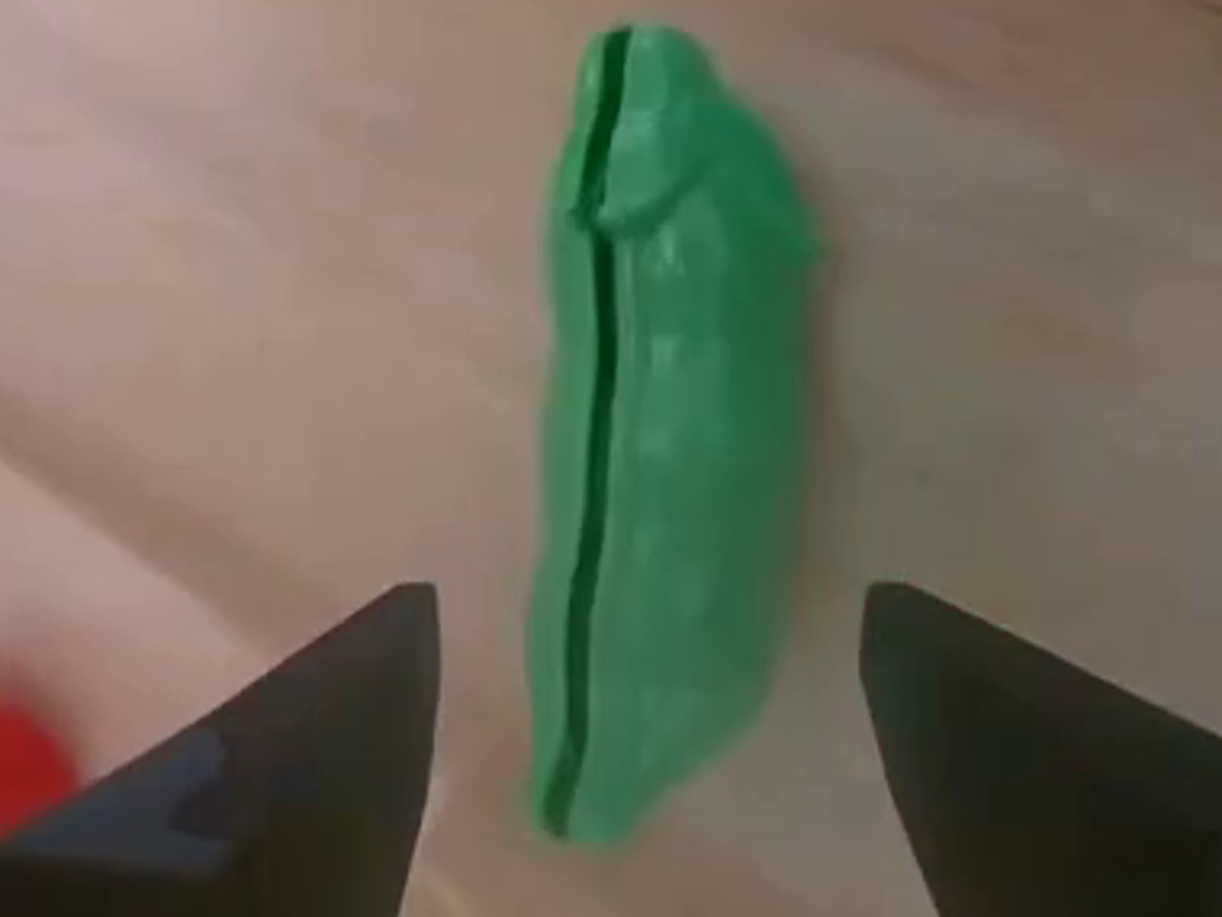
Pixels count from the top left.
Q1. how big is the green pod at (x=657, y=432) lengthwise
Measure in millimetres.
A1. 92

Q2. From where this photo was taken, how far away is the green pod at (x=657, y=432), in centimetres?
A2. 12

